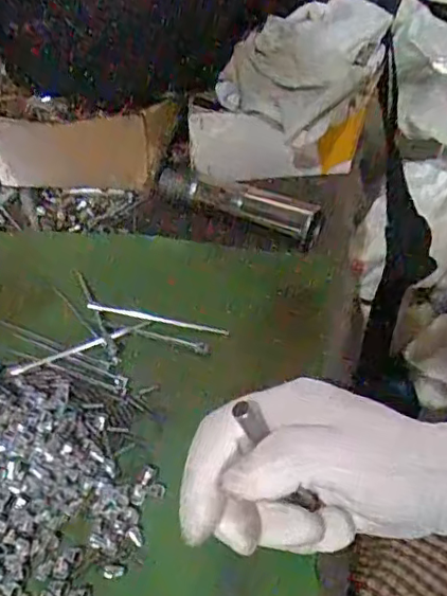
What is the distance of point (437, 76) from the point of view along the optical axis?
0.612 m

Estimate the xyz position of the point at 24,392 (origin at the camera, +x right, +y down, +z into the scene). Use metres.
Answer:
(-0.117, 0.056, 0.349)

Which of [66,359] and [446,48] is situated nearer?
[66,359]

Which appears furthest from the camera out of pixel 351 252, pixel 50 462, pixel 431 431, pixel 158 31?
pixel 351 252

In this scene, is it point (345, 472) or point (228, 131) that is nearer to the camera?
point (345, 472)

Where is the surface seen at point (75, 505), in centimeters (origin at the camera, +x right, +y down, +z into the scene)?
(-7.6, 10.8, 30.4)

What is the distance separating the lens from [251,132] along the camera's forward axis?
43.6cm

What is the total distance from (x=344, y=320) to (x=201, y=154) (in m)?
0.299

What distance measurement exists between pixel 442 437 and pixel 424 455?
0.017 metres

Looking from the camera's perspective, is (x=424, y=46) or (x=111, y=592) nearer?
(x=111, y=592)

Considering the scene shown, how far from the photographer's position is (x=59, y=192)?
46.5 centimetres

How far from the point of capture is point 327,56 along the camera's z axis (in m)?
0.418

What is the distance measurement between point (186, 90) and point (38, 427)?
0.252 metres

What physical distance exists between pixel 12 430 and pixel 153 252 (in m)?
0.196

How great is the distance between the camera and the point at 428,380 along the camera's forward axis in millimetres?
524

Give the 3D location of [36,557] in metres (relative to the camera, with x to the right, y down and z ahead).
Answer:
(-0.092, 0.129, 0.288)

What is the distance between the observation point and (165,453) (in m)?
0.325

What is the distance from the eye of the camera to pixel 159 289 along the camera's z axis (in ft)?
1.625

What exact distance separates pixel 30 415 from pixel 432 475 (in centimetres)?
21.2

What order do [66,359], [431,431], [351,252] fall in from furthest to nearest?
[351,252]
[66,359]
[431,431]

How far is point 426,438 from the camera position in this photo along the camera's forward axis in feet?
0.870

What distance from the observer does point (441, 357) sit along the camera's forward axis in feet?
1.725
